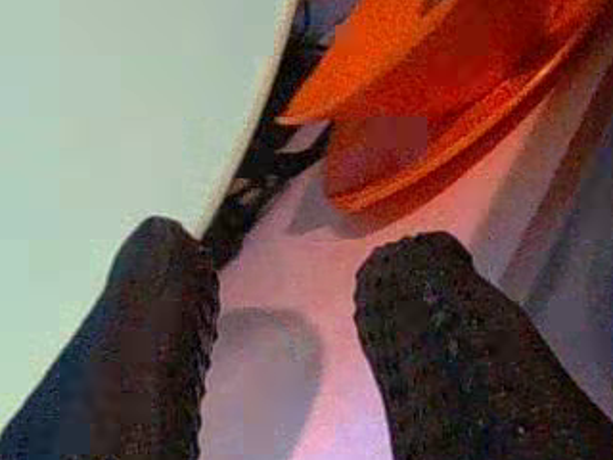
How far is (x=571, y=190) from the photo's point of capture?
26.5cm

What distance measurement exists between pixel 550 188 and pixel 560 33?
10.8cm

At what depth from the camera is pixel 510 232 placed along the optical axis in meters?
0.27

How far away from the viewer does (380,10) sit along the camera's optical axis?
1.564 feet

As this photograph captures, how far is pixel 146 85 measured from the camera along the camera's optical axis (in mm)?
149

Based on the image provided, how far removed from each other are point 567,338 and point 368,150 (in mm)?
233

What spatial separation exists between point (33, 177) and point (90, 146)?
0.55 inches

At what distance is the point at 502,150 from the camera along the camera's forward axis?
12.95 inches

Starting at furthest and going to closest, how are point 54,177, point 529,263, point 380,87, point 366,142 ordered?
point 366,142, point 380,87, point 529,263, point 54,177

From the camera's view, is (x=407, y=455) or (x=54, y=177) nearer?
(x=407, y=455)

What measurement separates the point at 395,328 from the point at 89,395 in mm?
38

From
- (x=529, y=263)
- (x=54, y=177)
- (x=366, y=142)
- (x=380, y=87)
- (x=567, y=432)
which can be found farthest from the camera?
(x=366, y=142)

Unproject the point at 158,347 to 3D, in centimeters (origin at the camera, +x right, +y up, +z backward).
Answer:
(-1.5, -1.1, -7.3)

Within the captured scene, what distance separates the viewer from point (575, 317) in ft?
0.70

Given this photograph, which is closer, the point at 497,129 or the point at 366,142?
the point at 497,129

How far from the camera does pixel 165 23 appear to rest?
14.9 centimetres

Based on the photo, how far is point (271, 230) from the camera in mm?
528

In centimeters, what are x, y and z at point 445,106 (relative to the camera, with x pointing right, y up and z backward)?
(6.5, 5.9, -37.1)

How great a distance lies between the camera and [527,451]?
2.60 inches

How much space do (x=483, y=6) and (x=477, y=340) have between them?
0.903 ft

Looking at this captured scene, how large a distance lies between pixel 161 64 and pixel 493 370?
0.10 meters

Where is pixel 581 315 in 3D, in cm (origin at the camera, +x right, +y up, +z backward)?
(7.3, -2.3, -21.3)

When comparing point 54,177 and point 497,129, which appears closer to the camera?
point 54,177
